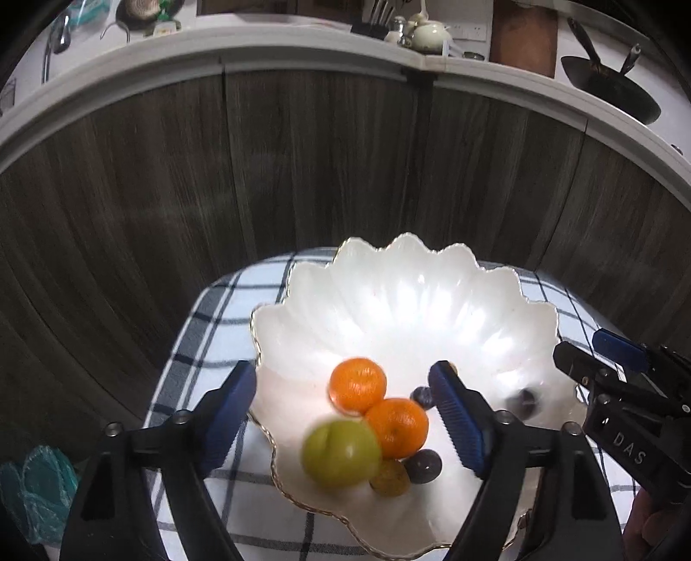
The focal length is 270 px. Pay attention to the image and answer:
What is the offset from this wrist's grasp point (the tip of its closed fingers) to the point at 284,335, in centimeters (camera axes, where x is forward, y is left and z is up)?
(7.3, 4.4, 0.2)

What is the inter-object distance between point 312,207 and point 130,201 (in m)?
0.327

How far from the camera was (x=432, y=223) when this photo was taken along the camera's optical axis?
0.633 m

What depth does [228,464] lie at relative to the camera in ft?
0.522

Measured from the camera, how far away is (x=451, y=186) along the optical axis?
0.537 metres

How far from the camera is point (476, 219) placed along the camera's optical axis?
1.731 ft

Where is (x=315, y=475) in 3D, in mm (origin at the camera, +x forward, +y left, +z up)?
(125, 15, -104)

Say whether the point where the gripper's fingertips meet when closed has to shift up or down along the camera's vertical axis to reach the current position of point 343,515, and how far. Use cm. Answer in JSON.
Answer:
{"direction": "down", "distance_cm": 8.2}

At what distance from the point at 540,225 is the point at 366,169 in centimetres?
38.5

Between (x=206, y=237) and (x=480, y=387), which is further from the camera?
(x=206, y=237)

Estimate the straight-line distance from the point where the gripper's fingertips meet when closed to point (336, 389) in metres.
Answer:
0.064

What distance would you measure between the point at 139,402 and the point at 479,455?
24.93 inches

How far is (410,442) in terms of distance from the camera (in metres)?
0.151

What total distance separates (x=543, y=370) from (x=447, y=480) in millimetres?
137

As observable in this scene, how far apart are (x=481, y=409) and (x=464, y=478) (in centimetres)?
13.7

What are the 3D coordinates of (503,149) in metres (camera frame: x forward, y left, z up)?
(0.396, -0.323, 0.287)

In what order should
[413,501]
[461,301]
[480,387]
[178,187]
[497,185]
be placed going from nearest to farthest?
[413,501], [480,387], [461,301], [178,187], [497,185]

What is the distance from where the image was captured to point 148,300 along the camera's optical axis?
13.90 inches

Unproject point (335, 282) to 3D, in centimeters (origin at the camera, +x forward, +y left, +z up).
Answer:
(24.9, 0.6, 1.1)

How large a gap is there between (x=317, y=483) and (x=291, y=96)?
1.539ft

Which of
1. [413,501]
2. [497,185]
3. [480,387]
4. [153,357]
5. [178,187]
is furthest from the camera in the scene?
[497,185]

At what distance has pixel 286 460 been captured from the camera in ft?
0.410

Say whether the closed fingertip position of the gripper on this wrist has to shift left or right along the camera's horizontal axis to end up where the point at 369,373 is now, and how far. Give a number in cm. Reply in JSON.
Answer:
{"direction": "right", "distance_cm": 2.0}

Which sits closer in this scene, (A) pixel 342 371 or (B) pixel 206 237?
(A) pixel 342 371

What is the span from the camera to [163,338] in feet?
1.336

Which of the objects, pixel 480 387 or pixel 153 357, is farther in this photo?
pixel 153 357

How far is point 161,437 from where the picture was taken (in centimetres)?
5.6
